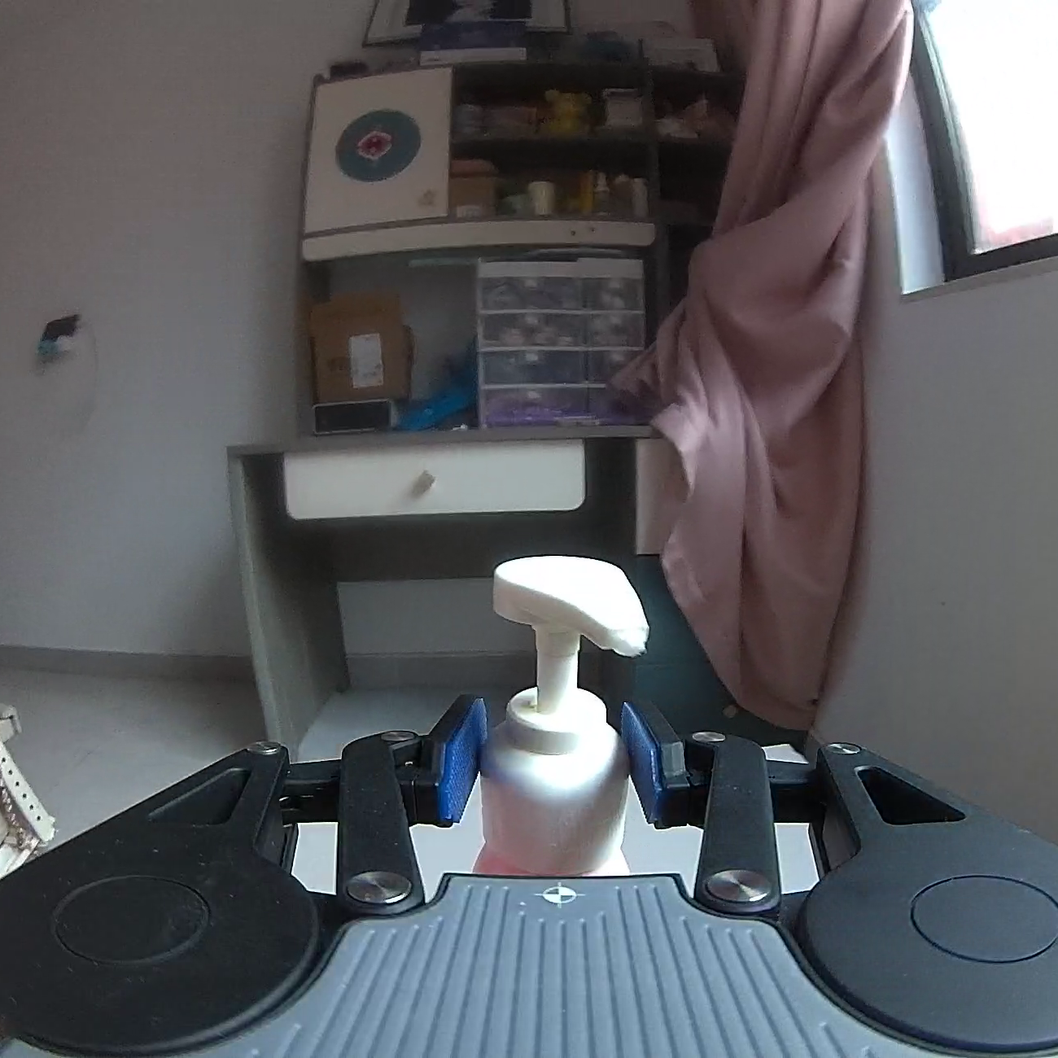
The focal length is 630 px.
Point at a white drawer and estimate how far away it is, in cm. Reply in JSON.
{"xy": [480, 475], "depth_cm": 128.5}
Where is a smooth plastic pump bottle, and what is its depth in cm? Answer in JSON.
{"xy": [553, 769], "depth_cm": 10.3}
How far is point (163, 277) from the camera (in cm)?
142.6
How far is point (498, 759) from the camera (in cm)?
10.6
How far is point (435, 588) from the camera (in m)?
1.643
